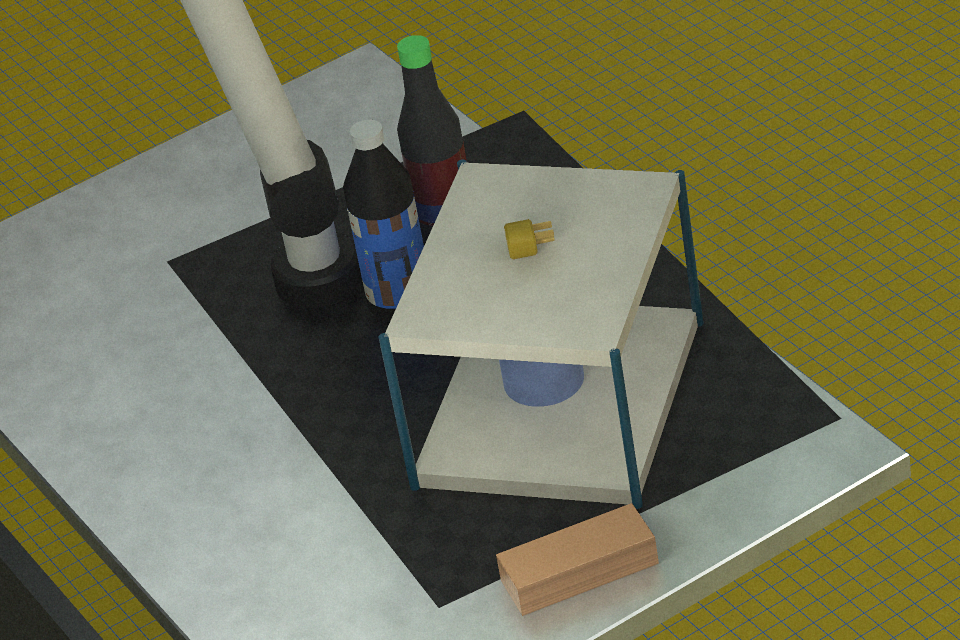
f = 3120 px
The range from the camera to the bottle @ 427,132 is 2.9 meters.
When pixel 238,586 and pixel 19,524 are compared by distance to the camera, the closer is pixel 238,586.
From the viewpoint of this photo, the block @ 577,559 is 2.6 meters away.
The camera is separated from the plug @ 526,237 by 2.7 meters.
The estimated depth of pixel 402,421 from the camera is 2.7 meters.
From the viewpoint of this photo, pixel 444,399 is 2.8 meters away.
Pixel 919,131 is at a depth of 4.2 meters.
Pixel 229,272 lies at roughly 3.1 meters from the camera.
